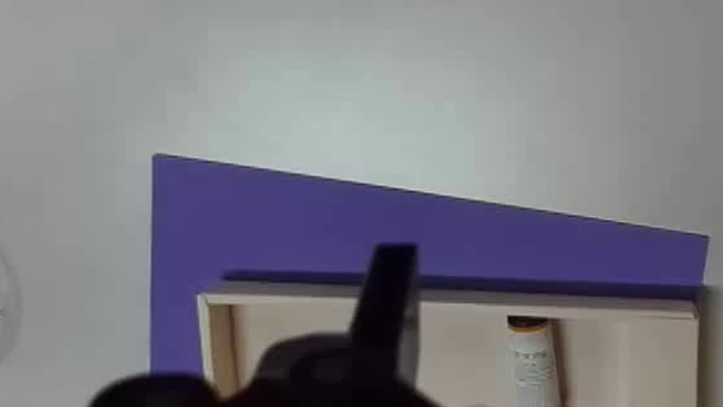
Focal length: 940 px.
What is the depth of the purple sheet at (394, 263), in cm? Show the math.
True span: about 33.1 cm
Endpoints: (150, 263), (704, 263)
Span in pixels = 704 - 150 = 554 px
Depth = focal length * true span / span in pixels = 940 * 33.1 / 554 = 56.2 cm
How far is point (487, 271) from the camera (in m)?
0.54
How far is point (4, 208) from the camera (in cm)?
59.0
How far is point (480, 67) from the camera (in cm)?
51.5
